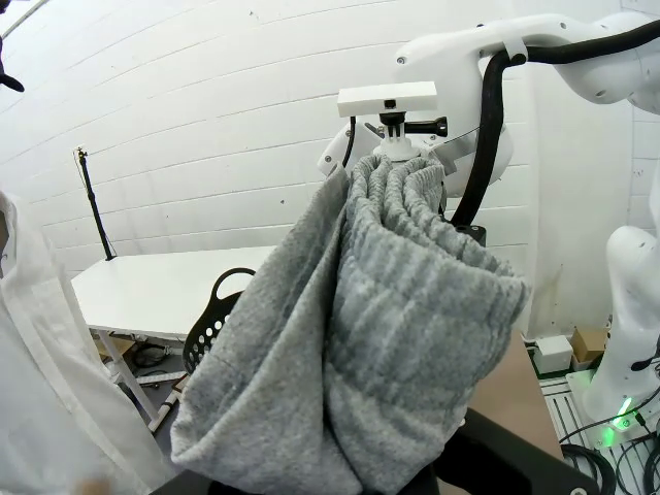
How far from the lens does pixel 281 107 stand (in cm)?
159.5

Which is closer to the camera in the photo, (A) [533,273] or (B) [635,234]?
(B) [635,234]

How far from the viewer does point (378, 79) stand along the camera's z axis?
1.501 meters

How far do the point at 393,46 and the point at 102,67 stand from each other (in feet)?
5.021

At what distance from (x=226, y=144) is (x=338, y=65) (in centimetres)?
64.4

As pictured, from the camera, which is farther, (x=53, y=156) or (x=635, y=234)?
(x=53, y=156)

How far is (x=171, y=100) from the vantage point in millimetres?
1637

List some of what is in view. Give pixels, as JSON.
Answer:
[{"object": "bunched grey waistband", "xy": [382, 330]}]

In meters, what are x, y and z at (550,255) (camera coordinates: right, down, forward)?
(1.091, 0.014, 1.608)

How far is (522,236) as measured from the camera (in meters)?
1.619

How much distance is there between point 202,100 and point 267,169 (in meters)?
0.475

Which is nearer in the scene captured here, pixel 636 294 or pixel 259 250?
pixel 636 294

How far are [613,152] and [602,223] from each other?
359 millimetres

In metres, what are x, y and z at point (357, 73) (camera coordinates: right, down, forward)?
(0.128, -0.780, 1.500)

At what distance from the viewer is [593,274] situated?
5.237 feet

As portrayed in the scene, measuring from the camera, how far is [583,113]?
1.333 metres

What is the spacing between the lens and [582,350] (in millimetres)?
1353

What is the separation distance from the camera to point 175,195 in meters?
1.816
